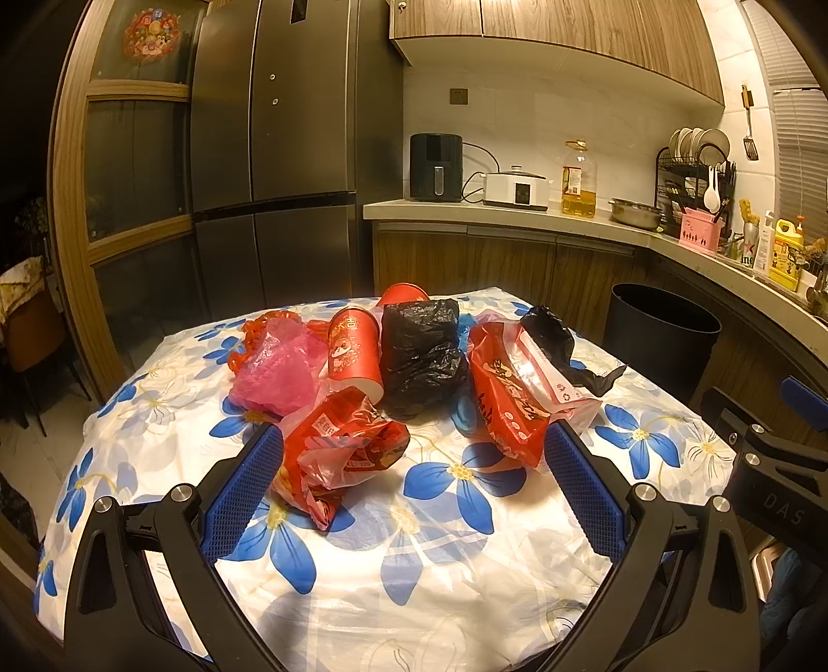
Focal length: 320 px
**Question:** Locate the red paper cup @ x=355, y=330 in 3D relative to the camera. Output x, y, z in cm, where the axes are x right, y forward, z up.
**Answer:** (-5.5, 30.9, 0.8)

